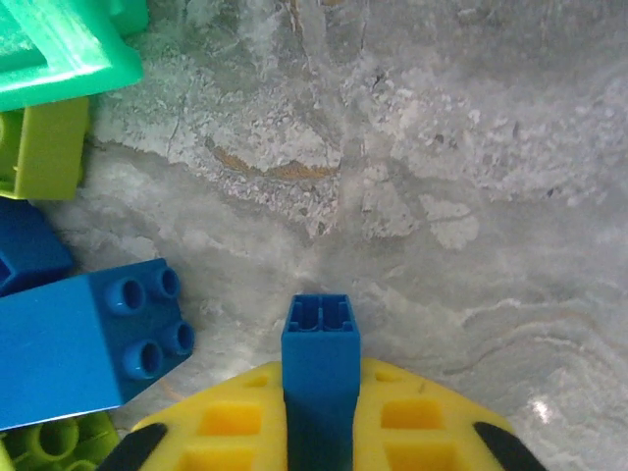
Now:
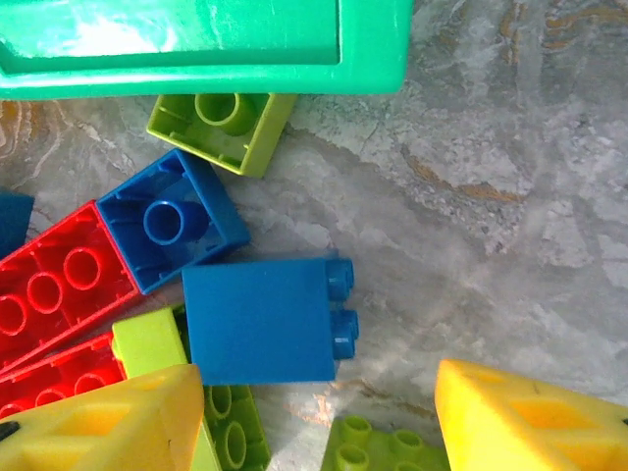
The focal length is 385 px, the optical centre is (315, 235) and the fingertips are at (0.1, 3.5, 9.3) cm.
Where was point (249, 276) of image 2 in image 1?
[24, 306]
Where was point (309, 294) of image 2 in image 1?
[83, 316]
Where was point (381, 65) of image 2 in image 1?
[86, 55]
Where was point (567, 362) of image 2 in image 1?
[416, 342]
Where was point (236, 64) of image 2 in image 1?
out of view
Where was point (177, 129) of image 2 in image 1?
out of view
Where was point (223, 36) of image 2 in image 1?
out of view
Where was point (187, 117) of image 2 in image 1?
out of view
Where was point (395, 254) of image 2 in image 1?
[221, 254]
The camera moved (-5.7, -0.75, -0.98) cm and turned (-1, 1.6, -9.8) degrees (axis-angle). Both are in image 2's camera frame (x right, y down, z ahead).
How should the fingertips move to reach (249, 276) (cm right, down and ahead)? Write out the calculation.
Match in image 1: (24, 306)
Lens distortion: small
Corrected for the turn = (24, 306) rotated by (1, -1.6, 9.8) degrees = (0, 248)
Parallax in x = 0 - 249 = -249 px
Pixels from centre = 0 - 315 = -315 px
Depth = (focal length * move right - pixels from centre * move ahead) / parallax = (385 * (-5.7) - (-315) * (-0.98)) / (-249) = (-2194.5 - 308.7) / (-249) = -2503.2 / (-249) = 10.1 cm
Right of the camera = (x - centre x) * depth / focal length = (249 - 315) * 10.1 / 385 = -1.7 cm
Down from the camera = (y - centre y) * depth / focal length = (276 - 235) * 10.1 / 385 = 1.1 cm
From the fingertips = (right, down, depth) - fingertips = (-1.7, 1.1, 10.1) - (0.1, 3.5, 9.3) = (-1.8, -2.4, 0.8) cm
If I closed now, would that point be between the fingertips? no
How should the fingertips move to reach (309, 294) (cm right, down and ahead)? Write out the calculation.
Match in image 1: (83, 316)
Lens distortion: small
Corrected for the turn = (83, 316) rotated by (1, -1.6, 9.8) degrees = (59, 268)
Parallax in x = 59 - 309 = -250 px
Pixels from centre = 59 - 315 = -256 px
Depth = (focal length * move right - pixels from centre * move ahead) / parallax = (385 * (-5.7) - (-256) * (-0.98)) / (-250) = (-2194.5 - 250.88) / (-250) = -2445.38 / (-250) = 9.8 cm
Right of the camera = (x - centre x) * depth / focal length = (309 - 315) * 9.8 / 385 = -0.2 cm
Down from the camera = (y - centre y) * depth / focal length = (294 - 235) * 9.8 / 385 = 1.5 cm
From the fingertips = (right, down, depth) - fingertips = (-0.2, 1.5, 9.8) - (0.1, 3.5, 9.3) = (-0.3, -2.0, 0.5) cm
If I closed now, would that point be between the fingertips? maybe
